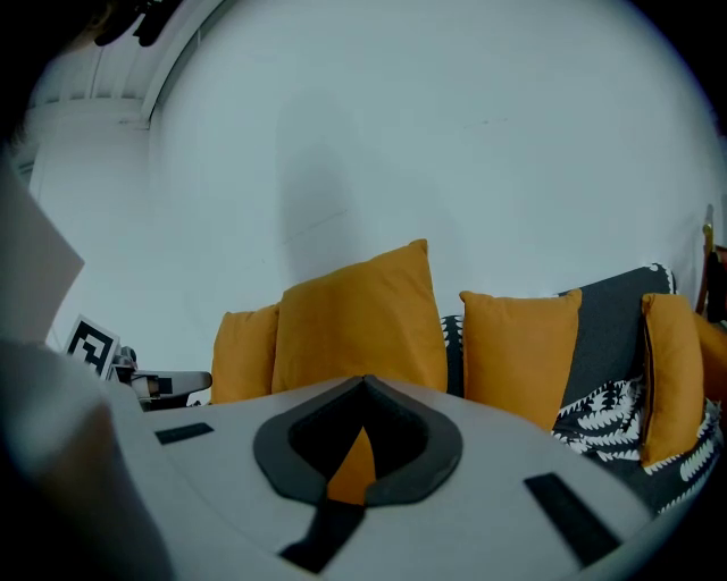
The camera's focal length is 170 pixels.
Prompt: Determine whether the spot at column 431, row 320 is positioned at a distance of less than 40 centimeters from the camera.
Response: Yes.

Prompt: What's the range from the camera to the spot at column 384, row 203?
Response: 32.4 centimeters.

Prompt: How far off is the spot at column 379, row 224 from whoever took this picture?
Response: 34.1 centimeters.

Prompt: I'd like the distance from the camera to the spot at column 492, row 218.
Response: 26.2 centimeters.

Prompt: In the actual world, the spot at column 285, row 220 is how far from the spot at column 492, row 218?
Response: 48.2 centimeters.

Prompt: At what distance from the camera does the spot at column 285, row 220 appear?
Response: 42.0 centimeters.

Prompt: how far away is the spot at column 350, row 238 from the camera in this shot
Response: 37.4 centimeters.

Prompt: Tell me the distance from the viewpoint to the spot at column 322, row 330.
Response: 30.9 centimeters.

